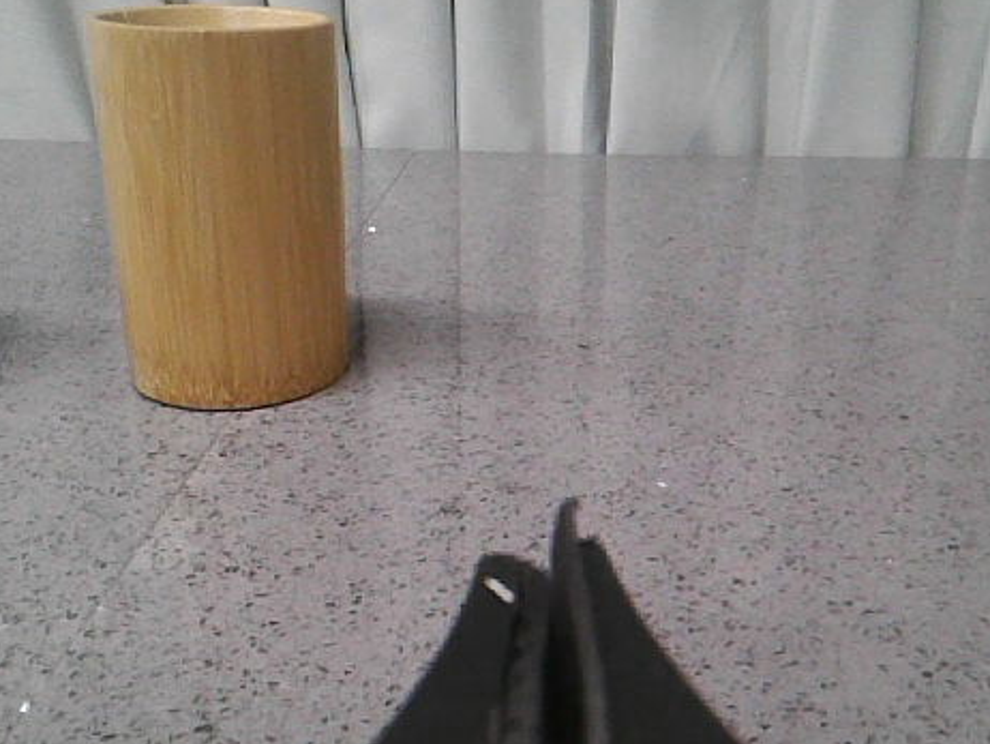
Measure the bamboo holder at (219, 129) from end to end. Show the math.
Physical size ≈ 14.8 cm
Edge pixels: (209, 7), (236, 407)
Size in the image = √((236 − 209)² + (407 − 7)²) = 401 px
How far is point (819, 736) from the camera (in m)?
0.230
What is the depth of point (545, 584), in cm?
10.3
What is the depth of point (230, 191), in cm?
34.4
